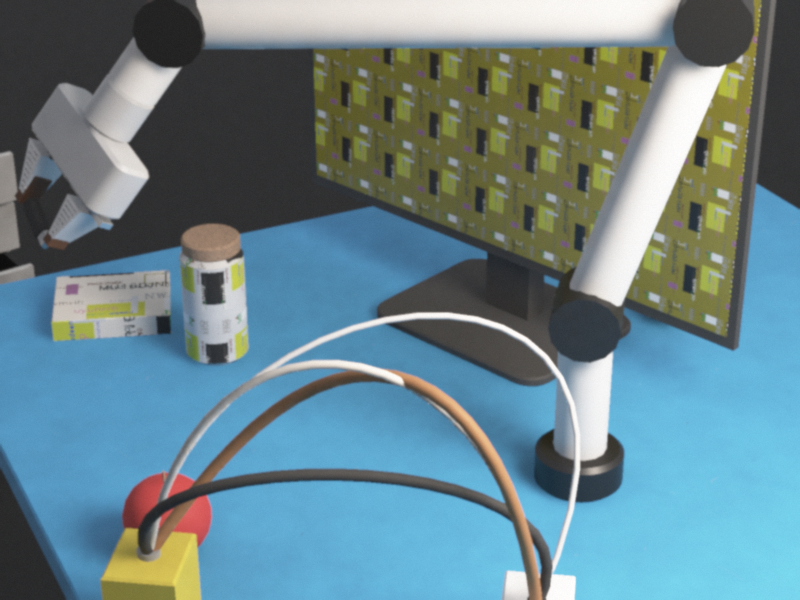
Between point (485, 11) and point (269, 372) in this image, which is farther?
point (485, 11)

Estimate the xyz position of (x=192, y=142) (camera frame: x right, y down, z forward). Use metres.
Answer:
(-0.549, -0.417, 4.431)

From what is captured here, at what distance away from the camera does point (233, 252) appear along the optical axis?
157.2 centimetres

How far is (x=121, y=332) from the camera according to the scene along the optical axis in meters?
1.669

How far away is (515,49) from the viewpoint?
154.8cm

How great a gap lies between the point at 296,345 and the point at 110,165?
365 millimetres

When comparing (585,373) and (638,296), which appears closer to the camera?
(585,373)

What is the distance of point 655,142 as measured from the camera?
1268 mm

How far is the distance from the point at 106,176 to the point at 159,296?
35.9cm

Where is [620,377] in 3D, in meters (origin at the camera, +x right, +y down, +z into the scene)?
(0.211, 0.074, 1.600)

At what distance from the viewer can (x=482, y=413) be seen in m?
1.544

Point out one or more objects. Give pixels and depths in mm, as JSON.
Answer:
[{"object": "box", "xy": [112, 305], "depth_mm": 1683}, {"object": "jar", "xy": [213, 294], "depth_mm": 1578}]

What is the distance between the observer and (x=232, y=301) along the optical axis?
1589 millimetres

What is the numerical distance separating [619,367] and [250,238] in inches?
18.63

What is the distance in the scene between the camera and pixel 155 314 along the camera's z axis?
1667 millimetres

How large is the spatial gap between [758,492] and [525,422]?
22.2cm

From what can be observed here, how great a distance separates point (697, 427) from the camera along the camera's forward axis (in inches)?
59.94

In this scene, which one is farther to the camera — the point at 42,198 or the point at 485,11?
the point at 42,198
